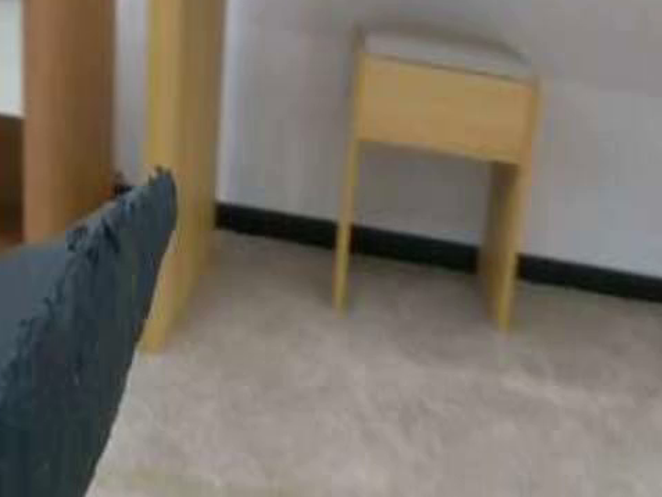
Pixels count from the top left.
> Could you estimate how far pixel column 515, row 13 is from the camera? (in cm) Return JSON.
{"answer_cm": 143.1}
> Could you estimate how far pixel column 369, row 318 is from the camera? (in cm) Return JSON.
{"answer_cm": 131.1}
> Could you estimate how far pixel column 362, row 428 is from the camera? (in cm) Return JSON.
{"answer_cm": 103.3}
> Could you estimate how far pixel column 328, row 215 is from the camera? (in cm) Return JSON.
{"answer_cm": 157.1}
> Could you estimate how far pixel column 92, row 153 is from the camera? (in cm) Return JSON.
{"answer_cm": 126.6}
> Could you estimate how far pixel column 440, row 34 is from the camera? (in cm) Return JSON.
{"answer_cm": 140.3}
